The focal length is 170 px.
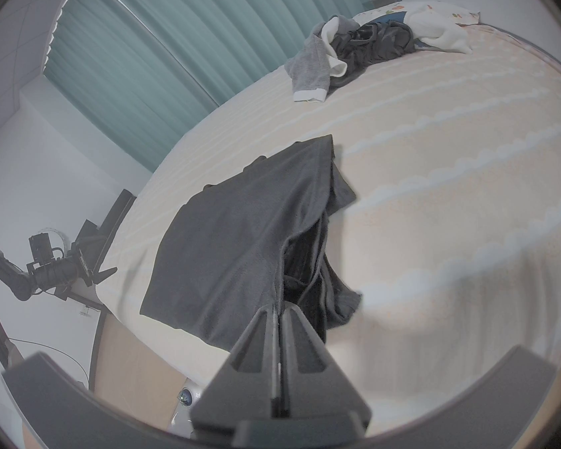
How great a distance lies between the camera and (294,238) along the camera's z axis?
126mm

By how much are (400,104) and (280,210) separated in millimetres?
220

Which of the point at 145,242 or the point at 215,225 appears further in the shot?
the point at 145,242

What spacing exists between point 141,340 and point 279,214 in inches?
12.36

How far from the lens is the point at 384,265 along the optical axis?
107 millimetres

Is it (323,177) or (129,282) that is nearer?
(323,177)

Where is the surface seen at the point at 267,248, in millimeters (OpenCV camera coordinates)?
(-11, 19, 137)

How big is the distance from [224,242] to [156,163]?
8.828 ft

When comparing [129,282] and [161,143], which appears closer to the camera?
[129,282]

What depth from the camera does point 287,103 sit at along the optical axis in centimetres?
36.3

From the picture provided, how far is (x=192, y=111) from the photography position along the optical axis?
4.778ft

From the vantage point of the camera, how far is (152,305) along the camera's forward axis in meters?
0.201

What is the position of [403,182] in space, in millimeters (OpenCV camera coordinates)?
(106, -35, 128)

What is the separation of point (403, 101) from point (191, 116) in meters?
1.990

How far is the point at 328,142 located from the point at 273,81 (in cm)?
74.6

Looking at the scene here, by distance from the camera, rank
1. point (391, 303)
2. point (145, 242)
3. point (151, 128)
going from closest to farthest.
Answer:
point (391, 303) < point (145, 242) < point (151, 128)

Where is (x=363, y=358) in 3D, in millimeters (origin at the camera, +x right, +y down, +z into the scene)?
(51, 82, 84)

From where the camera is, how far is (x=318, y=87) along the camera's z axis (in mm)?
272

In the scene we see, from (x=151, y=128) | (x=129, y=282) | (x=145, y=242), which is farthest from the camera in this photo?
(x=151, y=128)

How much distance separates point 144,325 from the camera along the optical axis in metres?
0.219

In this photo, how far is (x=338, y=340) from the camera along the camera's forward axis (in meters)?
0.098

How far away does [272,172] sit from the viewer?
188 mm

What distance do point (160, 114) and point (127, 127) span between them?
56.5 centimetres
